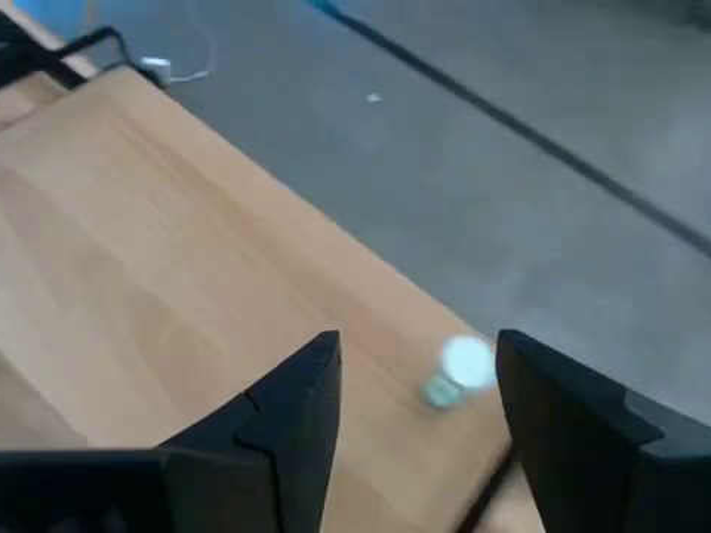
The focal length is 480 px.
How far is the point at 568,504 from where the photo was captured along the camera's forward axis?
0.073 m

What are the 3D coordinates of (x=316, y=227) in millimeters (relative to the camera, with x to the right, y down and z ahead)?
(-27, -27, 335)

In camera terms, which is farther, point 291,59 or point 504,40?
point 504,40

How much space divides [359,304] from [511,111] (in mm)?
1727

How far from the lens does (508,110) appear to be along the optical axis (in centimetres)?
181.0

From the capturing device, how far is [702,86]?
199.4 centimetres

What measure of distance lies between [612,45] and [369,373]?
7.694 feet

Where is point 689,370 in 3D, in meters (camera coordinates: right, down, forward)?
(1.007, 0.315, 1.381)

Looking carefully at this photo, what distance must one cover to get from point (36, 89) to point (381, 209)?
109.2 centimetres

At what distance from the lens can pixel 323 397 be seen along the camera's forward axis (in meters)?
0.085

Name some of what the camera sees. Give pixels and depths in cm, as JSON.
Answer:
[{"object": "pale green bottle", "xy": [458, 367], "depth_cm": 23.1}]

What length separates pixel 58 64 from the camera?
57.3cm

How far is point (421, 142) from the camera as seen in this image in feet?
5.582

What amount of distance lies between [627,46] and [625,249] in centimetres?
109.4

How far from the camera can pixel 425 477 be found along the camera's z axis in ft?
0.865

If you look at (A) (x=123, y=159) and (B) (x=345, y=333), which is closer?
(B) (x=345, y=333)

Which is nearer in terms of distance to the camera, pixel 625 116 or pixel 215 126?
pixel 215 126

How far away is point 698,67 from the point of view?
80.64 inches
